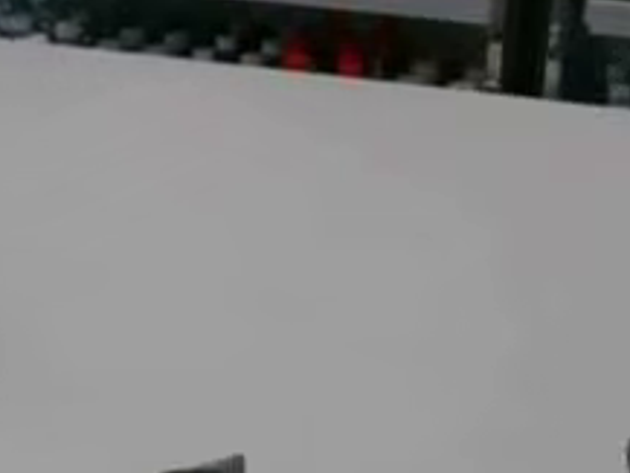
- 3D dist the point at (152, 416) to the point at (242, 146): 23.4 cm
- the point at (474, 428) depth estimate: 34.9 cm
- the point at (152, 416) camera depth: 36.2 cm
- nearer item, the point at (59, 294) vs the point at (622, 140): the point at (59, 294)
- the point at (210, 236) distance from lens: 47.7 cm
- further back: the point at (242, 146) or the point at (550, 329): the point at (242, 146)
